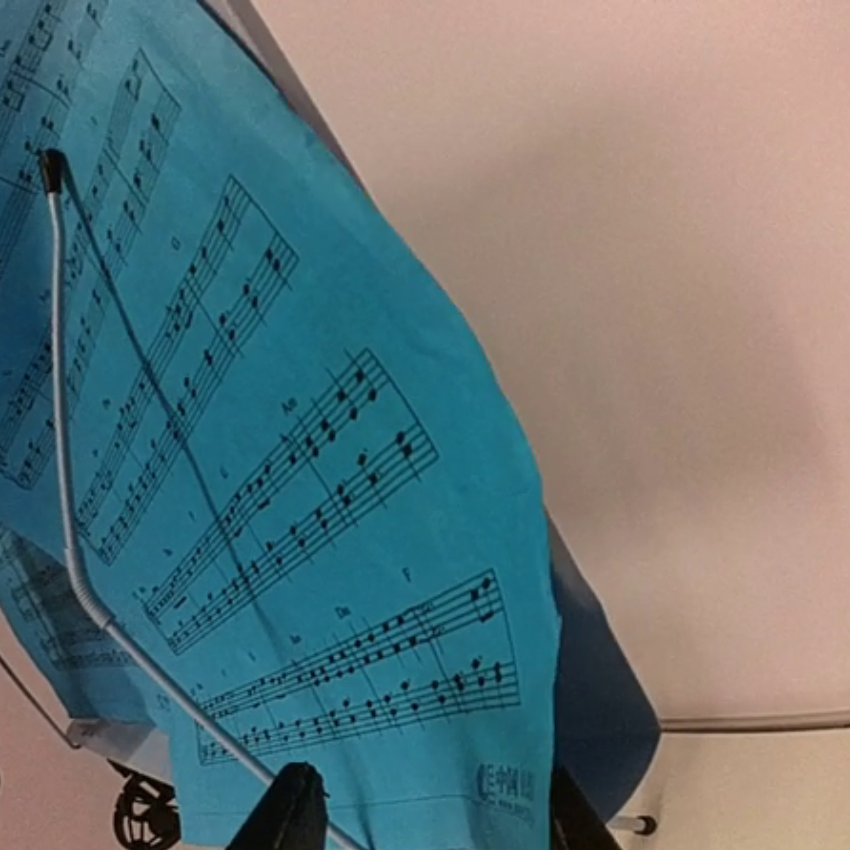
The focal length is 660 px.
is the gripper right of the sheet music at (x=311, y=515)
Options: Yes | No
Yes
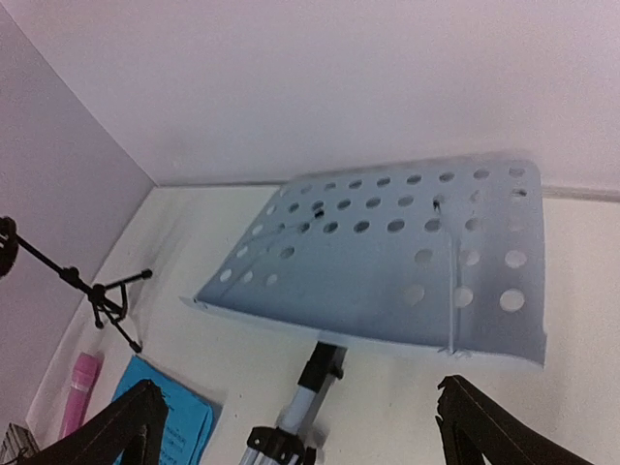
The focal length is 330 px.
is the gripper right of the black tripod
Options: No | Yes
Yes
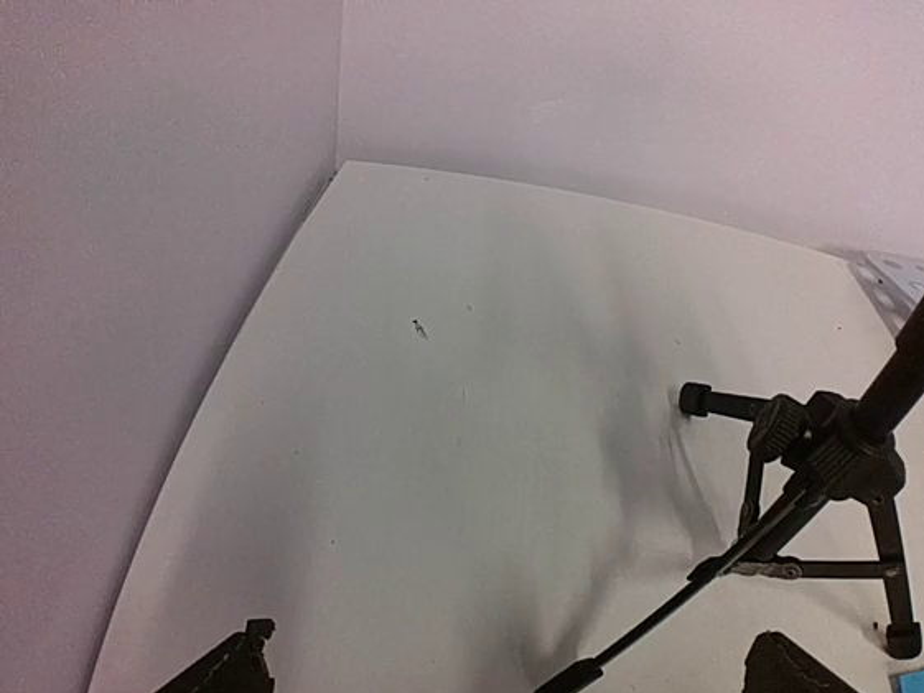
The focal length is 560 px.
is the gripper right of the black tripod at (x=832, y=440)
Options: Yes | No
No
